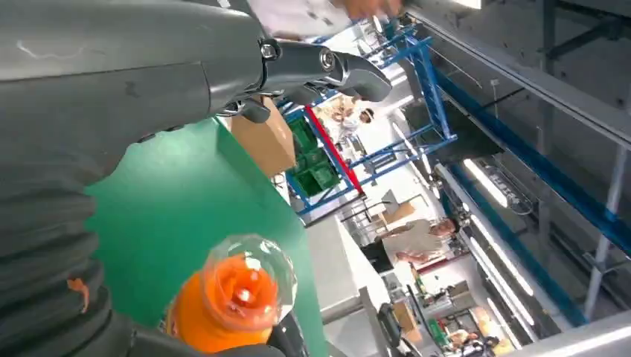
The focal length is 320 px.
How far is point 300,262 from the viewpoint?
103.0 centimetres

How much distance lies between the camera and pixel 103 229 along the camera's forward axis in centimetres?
39.9
